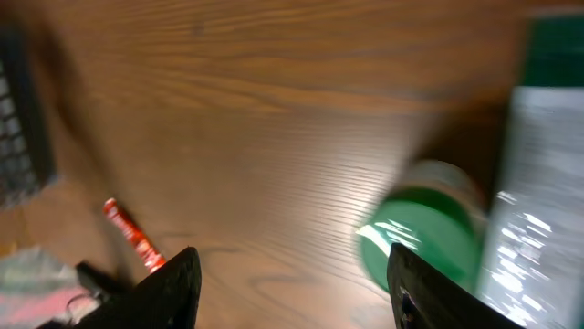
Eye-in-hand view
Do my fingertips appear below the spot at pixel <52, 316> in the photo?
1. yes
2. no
2. no
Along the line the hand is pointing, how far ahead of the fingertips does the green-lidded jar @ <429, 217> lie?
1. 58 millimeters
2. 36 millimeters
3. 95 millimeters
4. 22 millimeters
1. 58 millimeters
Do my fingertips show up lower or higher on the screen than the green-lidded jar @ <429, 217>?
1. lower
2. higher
1. lower
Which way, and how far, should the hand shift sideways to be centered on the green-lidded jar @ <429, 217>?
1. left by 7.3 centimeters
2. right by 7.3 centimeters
2. right by 7.3 centimeters
